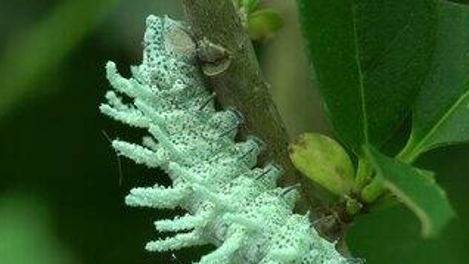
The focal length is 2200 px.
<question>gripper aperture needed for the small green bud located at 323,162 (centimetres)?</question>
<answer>0.9</answer>
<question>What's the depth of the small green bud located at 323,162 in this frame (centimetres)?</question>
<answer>42.1</answer>
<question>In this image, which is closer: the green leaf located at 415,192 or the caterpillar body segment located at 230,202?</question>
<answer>green leaf</answer>
